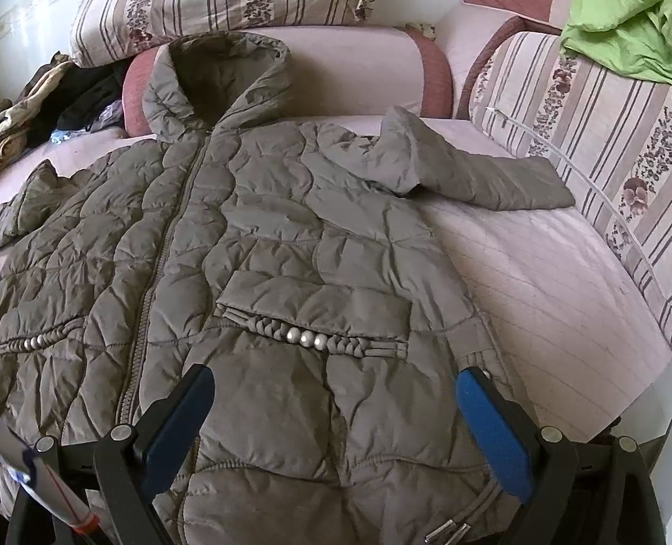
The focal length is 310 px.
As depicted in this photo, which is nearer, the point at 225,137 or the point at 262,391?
the point at 262,391

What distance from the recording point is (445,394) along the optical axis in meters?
0.188

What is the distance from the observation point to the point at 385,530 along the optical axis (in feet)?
0.424

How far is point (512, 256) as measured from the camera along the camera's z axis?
34.3 centimetres

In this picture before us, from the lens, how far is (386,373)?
7.73 inches

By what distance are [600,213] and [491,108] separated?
14.97 inches

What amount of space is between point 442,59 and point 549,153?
40.3 centimetres

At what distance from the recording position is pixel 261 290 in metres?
0.229

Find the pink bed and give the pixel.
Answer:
(542, 285)

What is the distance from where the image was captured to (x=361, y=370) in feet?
0.653

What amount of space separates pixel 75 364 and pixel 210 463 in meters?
0.128

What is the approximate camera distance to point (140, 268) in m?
0.237

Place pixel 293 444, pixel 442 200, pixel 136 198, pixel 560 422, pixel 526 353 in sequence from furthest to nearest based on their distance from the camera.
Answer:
pixel 442 200, pixel 136 198, pixel 526 353, pixel 560 422, pixel 293 444

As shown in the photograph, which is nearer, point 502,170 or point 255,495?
point 255,495

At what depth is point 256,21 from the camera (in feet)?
1.755

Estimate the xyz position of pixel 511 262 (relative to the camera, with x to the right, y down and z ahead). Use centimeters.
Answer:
(21.2, -1.2, 33.4)

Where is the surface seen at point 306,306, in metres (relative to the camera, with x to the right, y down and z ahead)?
(-0.021, 0.025, 0.223)

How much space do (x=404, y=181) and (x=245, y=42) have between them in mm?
470
